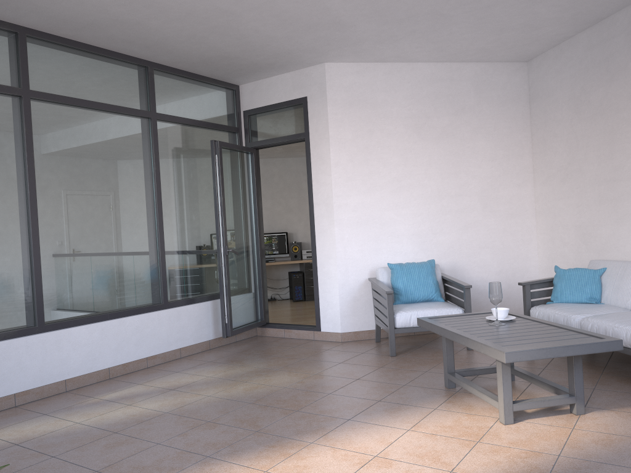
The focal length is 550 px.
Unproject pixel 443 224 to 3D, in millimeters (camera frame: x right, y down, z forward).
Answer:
(1376, -129, 5879)

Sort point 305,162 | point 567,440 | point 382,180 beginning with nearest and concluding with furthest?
point 567,440 < point 382,180 < point 305,162

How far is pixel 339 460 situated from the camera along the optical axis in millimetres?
2769

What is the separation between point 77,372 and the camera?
4.47m

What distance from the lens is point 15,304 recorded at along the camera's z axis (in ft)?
13.6

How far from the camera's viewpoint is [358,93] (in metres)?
5.71

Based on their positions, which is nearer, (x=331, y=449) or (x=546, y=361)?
(x=331, y=449)

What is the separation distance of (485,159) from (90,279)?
164 inches

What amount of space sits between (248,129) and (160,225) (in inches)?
65.2

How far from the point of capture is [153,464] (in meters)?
2.87

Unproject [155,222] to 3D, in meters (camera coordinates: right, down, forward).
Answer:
(-1.54, -0.14, 5.27)

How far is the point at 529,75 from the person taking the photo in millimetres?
6029

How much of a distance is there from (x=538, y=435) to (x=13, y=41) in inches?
179

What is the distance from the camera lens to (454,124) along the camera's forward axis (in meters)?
5.90

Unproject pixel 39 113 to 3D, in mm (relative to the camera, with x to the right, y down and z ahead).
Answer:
(-2203, -982, 4366)

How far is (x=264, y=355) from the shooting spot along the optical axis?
5.29m

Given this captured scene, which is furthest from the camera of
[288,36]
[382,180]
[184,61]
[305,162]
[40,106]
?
[305,162]

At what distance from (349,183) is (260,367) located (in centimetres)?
209

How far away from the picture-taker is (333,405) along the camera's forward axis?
144 inches

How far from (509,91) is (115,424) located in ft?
16.7

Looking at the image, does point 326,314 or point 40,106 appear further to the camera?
point 326,314

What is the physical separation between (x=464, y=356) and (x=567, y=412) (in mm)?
1534

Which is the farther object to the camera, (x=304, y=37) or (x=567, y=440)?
(x=304, y=37)
